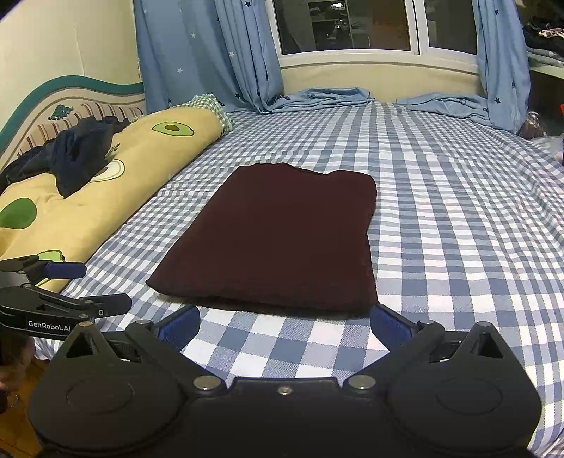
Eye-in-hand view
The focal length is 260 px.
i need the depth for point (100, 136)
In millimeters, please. It's roughly 535 millimeters from the lens.
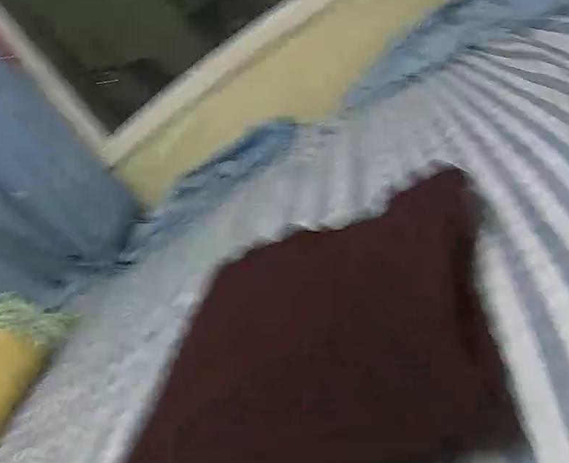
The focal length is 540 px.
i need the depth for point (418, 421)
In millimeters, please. It's roughly 237 millimeters from the lens.
